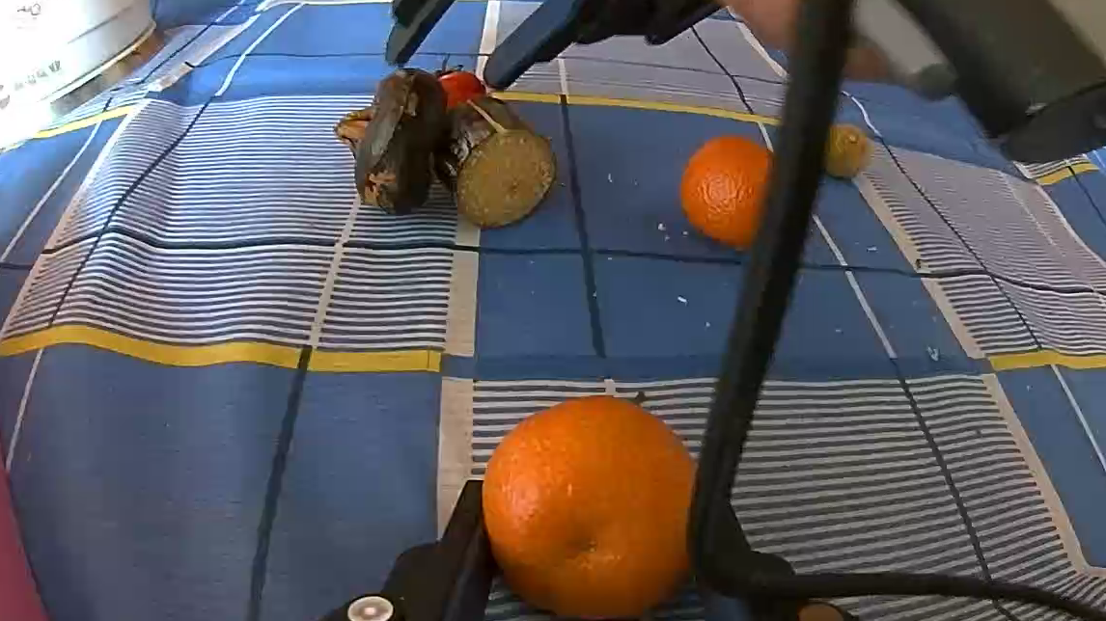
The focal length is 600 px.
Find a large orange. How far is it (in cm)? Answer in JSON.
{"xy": [588, 485], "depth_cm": 9.3}
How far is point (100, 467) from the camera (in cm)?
10.6
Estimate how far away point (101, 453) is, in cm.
10.8
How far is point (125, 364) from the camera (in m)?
0.125
